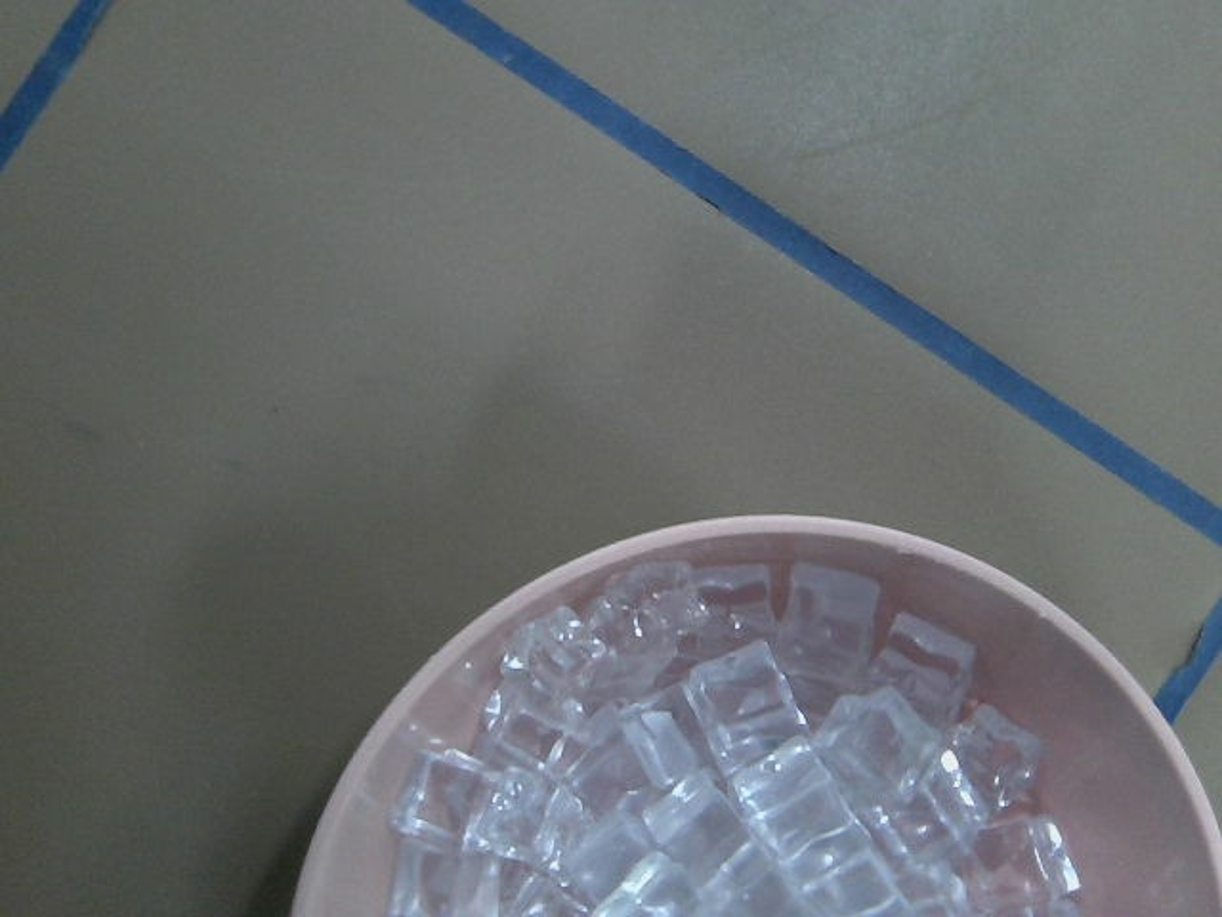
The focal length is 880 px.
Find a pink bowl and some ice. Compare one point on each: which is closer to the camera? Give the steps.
Pink bowl: pixel (1121, 791), depth ≈ 20.8 cm
Ice: pixel (923, 660), depth ≈ 23.4 cm
Depths: 20.8 < 23.4
Closer to the camera: pink bowl
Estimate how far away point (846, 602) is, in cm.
23.3
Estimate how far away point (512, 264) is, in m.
0.277
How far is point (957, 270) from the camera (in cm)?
28.0
